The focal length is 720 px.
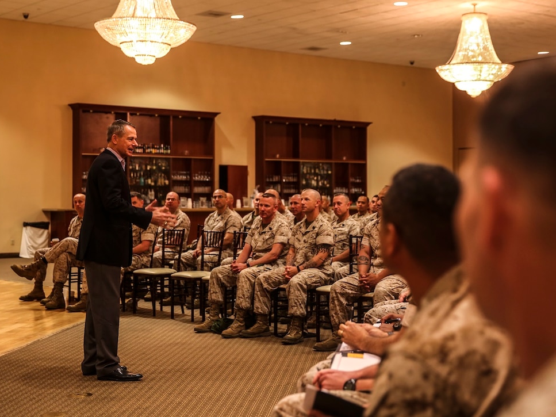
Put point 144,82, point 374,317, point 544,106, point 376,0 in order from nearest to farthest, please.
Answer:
point 544,106 < point 374,317 < point 376,0 < point 144,82

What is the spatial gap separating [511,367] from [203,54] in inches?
552

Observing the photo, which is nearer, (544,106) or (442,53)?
(544,106)

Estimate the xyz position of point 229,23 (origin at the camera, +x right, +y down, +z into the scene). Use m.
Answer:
(-0.87, -3.31, 12.83)

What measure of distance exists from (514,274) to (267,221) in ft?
21.0

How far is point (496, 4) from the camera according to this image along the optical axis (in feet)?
36.7

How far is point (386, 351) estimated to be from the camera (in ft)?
4.06

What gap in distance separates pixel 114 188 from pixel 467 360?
389cm

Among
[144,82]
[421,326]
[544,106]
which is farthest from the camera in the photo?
[144,82]

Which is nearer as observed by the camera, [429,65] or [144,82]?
[144,82]

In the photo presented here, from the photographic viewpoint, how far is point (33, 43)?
1277 centimetres

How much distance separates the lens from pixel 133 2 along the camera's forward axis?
855 centimetres

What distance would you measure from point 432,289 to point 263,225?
565 cm

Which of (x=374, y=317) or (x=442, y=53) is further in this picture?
(x=442, y=53)

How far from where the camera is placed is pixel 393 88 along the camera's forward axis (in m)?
17.1

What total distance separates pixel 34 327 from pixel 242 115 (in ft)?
29.3

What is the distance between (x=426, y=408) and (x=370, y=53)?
598 inches

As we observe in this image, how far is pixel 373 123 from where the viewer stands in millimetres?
16824

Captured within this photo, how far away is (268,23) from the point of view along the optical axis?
41.9 feet

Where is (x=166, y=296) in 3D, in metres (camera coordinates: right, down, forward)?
(-1.34, 1.06, 8.60)

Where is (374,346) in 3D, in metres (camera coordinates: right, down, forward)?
(0.36, 0.51, 2.67)

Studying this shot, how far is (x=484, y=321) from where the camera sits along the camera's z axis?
1.13 meters

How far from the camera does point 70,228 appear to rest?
8.72 meters
